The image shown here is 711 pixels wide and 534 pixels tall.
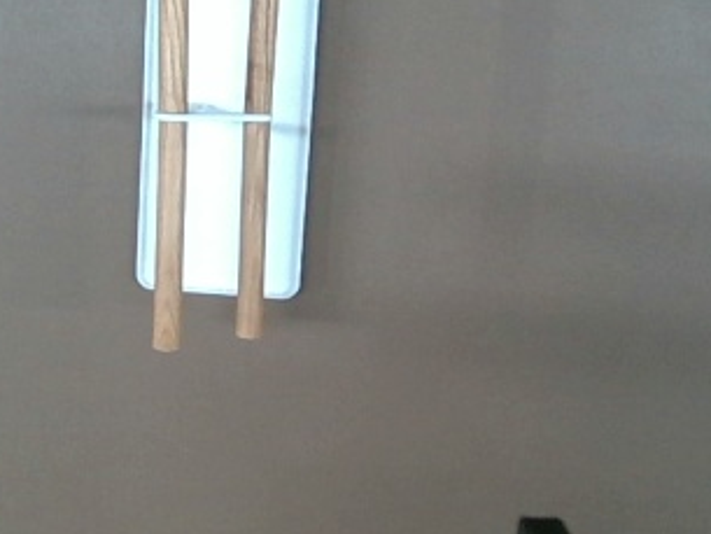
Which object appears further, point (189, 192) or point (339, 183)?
point (339, 183)

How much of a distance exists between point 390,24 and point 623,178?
0.588ft

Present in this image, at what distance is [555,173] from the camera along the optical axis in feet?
1.919

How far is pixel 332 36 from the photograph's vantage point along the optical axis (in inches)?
22.07

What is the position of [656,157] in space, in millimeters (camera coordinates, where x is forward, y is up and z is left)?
(585, 71, -192)

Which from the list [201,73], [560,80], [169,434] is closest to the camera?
[201,73]

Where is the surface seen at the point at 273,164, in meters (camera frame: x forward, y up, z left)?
(0.560, 0.064, 0.051)

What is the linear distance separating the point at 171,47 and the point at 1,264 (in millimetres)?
238

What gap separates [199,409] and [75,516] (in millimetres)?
117

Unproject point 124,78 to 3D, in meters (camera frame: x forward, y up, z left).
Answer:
(0.560, 0.120, 0.146)

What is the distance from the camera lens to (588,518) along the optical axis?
63.6cm

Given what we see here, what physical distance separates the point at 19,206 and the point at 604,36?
0.388 m

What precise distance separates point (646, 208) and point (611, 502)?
20.3 cm

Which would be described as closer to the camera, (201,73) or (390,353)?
(201,73)

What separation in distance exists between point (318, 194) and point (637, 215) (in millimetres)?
207

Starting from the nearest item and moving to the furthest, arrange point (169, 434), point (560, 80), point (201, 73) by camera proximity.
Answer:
point (201, 73) < point (560, 80) < point (169, 434)

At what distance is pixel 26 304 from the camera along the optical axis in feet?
1.931

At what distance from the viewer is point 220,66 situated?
536mm

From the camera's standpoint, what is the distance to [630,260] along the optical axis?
1.963 feet

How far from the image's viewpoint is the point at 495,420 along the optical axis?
61.8 centimetres

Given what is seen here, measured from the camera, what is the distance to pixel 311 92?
1.846 ft

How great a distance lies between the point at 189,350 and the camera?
600mm

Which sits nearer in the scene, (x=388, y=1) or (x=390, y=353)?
(x=388, y=1)
